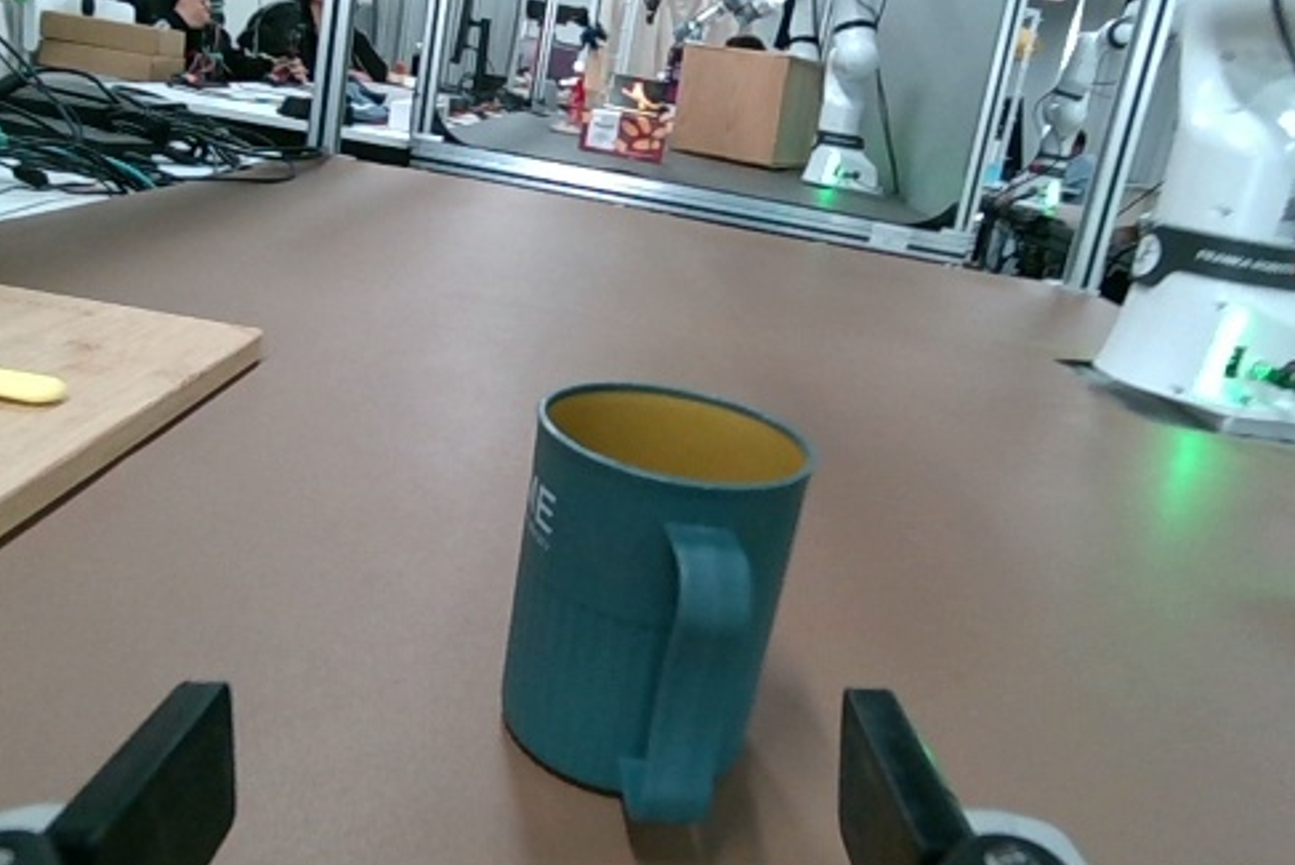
With y measured upward from the image's bottom edge, is the y of the cup located at x=666, y=493 less than the y of the handle located at x=671, y=783? Answer: no
Trimming the image from the top edge downward, which of the cup located at x=666, y=493 or the handle located at x=671, y=783 stays visible longer? Answer: the handle
